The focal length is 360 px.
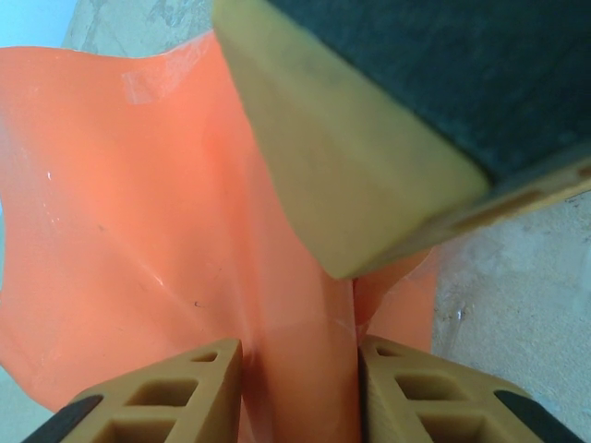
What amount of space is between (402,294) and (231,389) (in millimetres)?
76

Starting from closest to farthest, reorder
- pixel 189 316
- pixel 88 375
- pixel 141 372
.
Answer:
pixel 141 372
pixel 189 316
pixel 88 375

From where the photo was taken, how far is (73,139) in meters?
0.131

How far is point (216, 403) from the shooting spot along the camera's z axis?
6.4cm

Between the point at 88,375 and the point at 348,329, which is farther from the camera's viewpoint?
the point at 88,375

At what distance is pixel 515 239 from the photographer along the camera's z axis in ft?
0.410

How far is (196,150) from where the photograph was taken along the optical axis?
0.114m

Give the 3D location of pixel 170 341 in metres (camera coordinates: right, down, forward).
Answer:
(-0.036, 0.037, 0.107)

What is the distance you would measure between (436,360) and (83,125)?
0.137 meters

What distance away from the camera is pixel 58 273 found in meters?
0.134

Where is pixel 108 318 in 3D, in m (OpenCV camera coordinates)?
(-0.062, 0.034, 0.122)

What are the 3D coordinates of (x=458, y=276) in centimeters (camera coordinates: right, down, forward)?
(6.2, 2.1, 13.3)

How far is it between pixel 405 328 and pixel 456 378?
63mm

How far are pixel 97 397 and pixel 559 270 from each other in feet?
0.440

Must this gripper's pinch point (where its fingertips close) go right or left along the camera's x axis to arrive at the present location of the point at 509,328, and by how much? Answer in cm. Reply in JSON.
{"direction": "right", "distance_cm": 7.3}

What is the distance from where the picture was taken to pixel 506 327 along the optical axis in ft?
0.400

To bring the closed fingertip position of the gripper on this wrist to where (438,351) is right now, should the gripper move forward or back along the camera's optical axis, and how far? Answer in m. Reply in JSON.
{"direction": "forward", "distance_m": 0.039}

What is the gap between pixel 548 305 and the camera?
0.116m

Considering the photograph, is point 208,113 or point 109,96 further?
point 109,96

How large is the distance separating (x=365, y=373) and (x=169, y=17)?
313mm

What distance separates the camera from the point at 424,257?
13.8cm

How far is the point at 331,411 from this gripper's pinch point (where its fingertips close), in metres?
0.024

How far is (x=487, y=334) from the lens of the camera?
0.125 metres

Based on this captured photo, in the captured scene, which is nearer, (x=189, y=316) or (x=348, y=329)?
(x=348, y=329)

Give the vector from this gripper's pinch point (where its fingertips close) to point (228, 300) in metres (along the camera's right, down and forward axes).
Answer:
(-0.018, -0.012, 0.003)

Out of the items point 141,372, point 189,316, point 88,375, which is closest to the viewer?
point 141,372

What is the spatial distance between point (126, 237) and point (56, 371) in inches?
2.47
